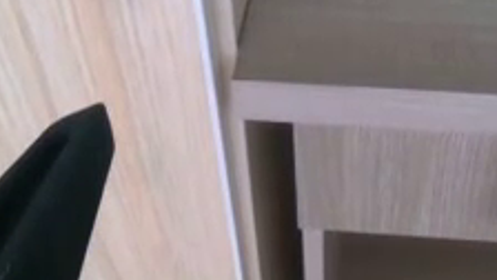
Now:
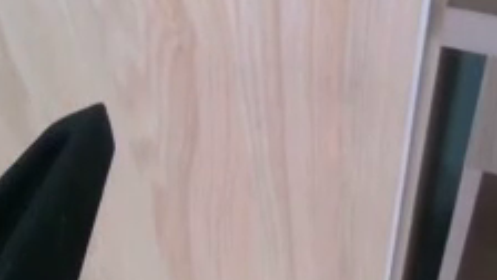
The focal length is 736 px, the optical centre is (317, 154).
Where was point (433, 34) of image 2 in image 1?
[228, 108]
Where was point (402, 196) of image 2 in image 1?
[242, 267]
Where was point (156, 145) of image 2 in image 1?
out of view
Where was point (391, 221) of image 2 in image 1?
out of view
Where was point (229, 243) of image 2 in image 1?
out of view
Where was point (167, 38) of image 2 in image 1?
out of view
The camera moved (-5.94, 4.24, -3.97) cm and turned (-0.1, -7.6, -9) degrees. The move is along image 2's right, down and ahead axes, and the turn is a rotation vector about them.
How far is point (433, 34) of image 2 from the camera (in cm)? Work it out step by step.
Match in image 1: (228, 108)
Lens distortion: small
Without the rotation = (228, 108) rotated by (0.1, 7.6, 9) degrees = (334, 101)
Shift in x = 334 − 433 = -99 px
Pixels from centre = 334 − 317 = 17 px
Depth = (focal length × move right − pixels from centre × move ahead) / shift = (736 × (-5.94) − 17 × (-3.97)) / (-99) = (-4371.84 − (-67.49)) / (-99) = -4304.35 / (-99) = 43.5 cm
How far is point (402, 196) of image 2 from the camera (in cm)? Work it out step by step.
Match in image 1: (242, 267)
Lens distortion: small
Without the rotation = (242, 267) rotated by (0.1, 7.6, 9) degrees = (323, 260)
Shift in x = 323 − 402 = -79 px
Pixels from centre = 323 − 317 = 6 px
Depth = (focal length × move right − pixels from centre × move ahead) / shift = (736 × (-5.94) − 6 × (-3.97)) / (-79) = (-4371.84 − (-23.82)) / (-79) = -4348.02 / (-79) = 55.0 cm
